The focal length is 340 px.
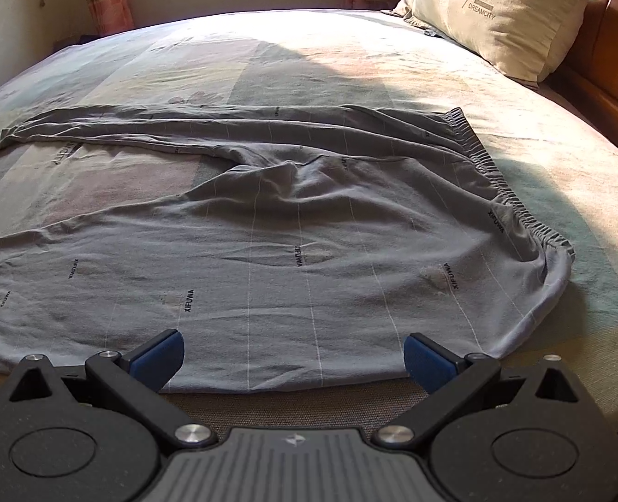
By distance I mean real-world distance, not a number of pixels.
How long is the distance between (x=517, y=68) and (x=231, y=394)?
2.683 ft

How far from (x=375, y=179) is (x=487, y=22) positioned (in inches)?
26.03

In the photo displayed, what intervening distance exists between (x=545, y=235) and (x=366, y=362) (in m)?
0.194

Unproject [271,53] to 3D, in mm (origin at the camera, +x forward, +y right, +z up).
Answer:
(631, -74, 413)

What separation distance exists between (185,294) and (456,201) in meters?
0.237

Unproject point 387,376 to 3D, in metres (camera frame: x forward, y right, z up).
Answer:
(0.190, 0.047, -0.074)

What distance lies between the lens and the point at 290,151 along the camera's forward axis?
0.335 meters

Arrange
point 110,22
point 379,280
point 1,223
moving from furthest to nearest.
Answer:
1. point 110,22
2. point 1,223
3. point 379,280

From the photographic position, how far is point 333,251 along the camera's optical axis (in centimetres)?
25.8

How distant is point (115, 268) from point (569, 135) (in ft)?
2.149

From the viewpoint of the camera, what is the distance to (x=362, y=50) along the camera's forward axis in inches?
25.66

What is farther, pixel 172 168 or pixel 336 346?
pixel 172 168

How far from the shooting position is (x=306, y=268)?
0.810 feet

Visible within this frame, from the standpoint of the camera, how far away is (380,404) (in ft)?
0.598

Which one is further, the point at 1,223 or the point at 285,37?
the point at 285,37

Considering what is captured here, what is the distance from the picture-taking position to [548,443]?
45mm

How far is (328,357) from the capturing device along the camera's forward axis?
0.651 feet

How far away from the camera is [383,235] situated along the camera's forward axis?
27.2 centimetres

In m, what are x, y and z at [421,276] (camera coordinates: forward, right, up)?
(0.239, 0.082, -0.018)

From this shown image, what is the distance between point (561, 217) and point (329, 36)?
2.395 feet

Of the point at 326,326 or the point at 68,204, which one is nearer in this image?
the point at 326,326

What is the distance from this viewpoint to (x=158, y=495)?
3.8 cm

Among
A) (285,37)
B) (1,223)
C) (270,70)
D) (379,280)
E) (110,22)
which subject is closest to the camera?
(379,280)
